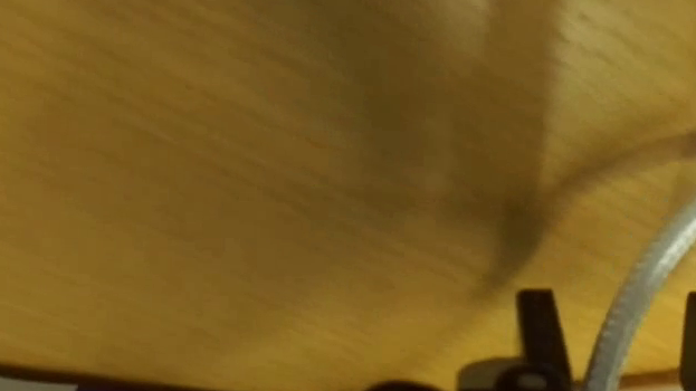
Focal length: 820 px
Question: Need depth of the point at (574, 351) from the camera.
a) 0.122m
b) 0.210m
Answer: b

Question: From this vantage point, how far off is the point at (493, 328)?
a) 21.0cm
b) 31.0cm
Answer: a

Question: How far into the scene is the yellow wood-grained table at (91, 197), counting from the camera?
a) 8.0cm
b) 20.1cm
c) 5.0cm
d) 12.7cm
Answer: b

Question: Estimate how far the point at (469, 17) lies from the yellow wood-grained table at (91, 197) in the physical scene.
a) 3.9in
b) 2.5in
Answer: a

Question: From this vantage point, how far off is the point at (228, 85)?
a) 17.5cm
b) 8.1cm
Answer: a

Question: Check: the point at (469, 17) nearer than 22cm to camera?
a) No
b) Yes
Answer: b

